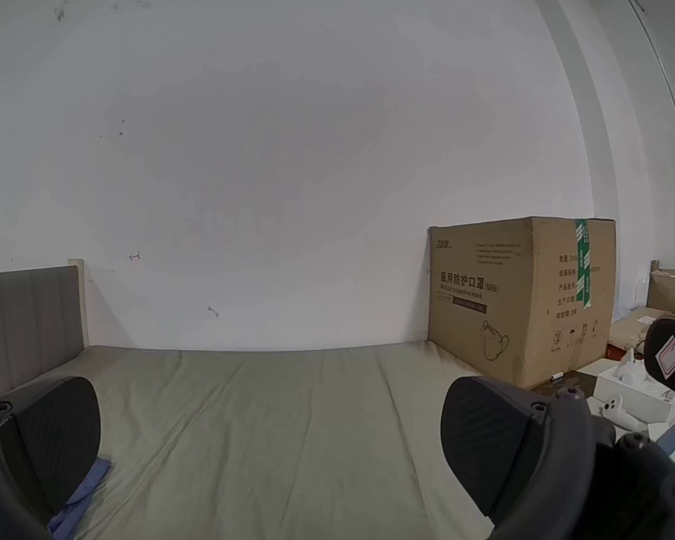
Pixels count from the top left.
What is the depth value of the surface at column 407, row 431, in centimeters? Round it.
65 cm

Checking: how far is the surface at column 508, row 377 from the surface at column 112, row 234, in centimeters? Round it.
155 cm

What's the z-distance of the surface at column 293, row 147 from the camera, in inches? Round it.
47 in

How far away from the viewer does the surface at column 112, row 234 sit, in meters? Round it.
1.03 m

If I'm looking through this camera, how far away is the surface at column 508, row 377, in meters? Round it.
0.85 m

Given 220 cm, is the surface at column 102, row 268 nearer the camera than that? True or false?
True

